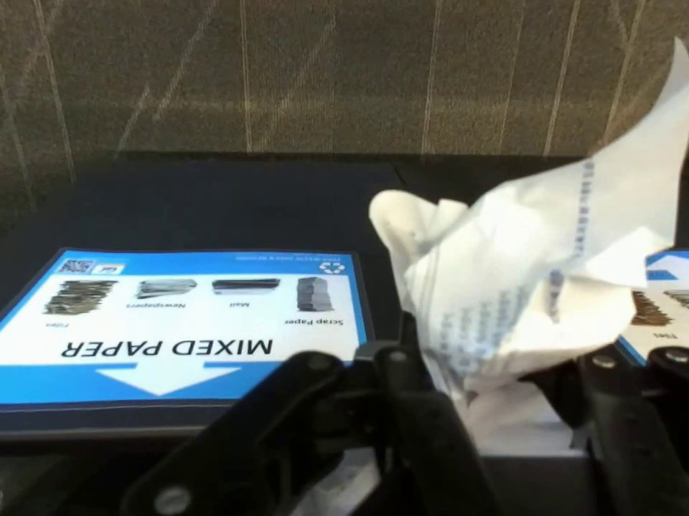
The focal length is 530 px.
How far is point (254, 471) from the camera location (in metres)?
0.090

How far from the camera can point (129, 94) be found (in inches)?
29.86

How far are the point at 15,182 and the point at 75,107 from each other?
0.523 ft

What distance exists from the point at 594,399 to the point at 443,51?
0.734 meters

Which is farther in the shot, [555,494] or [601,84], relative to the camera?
[601,84]

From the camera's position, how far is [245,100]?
2.524ft

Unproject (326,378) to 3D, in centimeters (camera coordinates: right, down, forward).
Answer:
(-0.4, 2.7, 11.6)

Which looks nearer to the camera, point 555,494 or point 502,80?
point 555,494

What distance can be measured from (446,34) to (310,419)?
2.426 ft

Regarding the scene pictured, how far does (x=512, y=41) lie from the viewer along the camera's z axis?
0.754 m

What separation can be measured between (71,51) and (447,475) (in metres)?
0.824

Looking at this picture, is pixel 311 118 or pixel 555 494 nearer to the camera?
pixel 555 494

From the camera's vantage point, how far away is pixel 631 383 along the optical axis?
114mm

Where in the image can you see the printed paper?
(531, 272)

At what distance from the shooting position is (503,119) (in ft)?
2.628

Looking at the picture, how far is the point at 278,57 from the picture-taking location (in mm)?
746

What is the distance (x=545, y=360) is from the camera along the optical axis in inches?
4.84

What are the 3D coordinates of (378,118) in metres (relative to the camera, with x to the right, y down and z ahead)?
(0.051, -0.209, 0.791)
